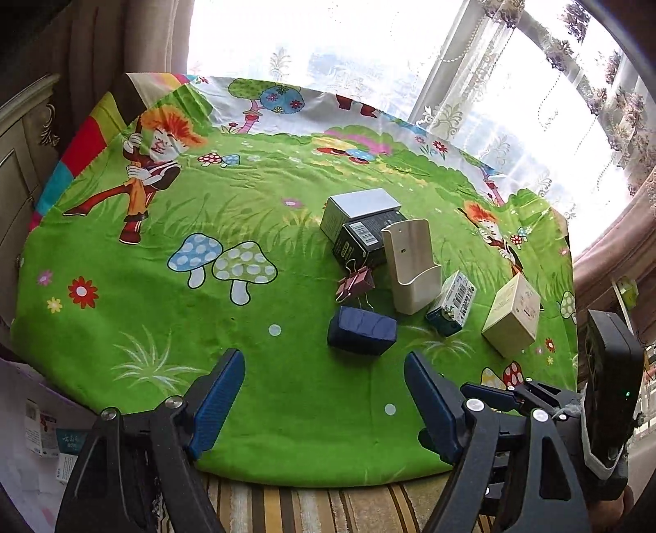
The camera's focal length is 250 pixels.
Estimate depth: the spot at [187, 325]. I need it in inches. 6.8 inches
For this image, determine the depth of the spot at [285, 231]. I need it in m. 0.258 metres
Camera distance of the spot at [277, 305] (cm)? 20.6 centimetres
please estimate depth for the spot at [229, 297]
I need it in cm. 19.8 centimetres
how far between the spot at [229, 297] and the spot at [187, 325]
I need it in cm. 4.3 centimetres
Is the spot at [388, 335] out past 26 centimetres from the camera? nope
